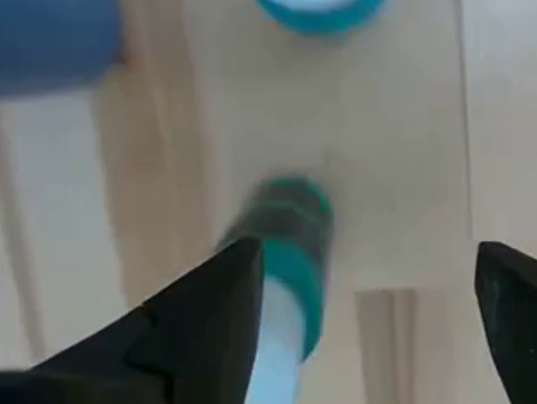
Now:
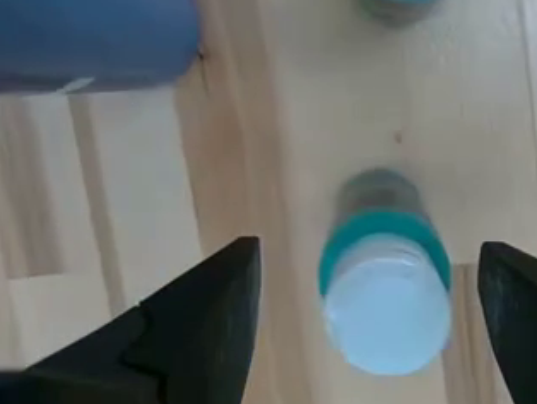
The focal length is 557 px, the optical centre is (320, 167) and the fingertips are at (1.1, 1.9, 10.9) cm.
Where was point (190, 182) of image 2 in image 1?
[107, 188]
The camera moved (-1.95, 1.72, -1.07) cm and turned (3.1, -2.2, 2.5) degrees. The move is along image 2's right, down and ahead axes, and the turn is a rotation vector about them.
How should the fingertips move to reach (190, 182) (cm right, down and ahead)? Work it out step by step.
Same point in image 1: (107, 188)
Lens distortion: small
Without the rotation = (107, 188) rotated by (-3.1, 2.2, -2.5) degrees = (132, 227)
Shift in x = 132 − 190 = -58 px
Pixels from centre = 132 − 320 = -188 px
Depth = (focal length × move right − pixels from centre × move ahead) ÷ shift = (557 × (-1.95) − (-188) × (-1.07)) ÷ (-58) = (-1086.15 − 201.16) ÷ (-58) = -1287.31 ÷ (-58) = 22.2 cm
Right of the camera = (x − centre x) × depth ÷ focal length = (190 − 320) × 22.2 ÷ 557 = -5.2 cm
Down from the camera = (y − centre y) × depth ÷ focal length = (182 − 167) × 22.2 ÷ 557 = 0.6 cm
Offset = (right, down, depth) − fingertips = (-5.2, 0.6, 22.2) − (1.1, 1.9, 10.9) = (-6.3, -1.3, 11.3) cm
Would closing now pinch that exact spot? no
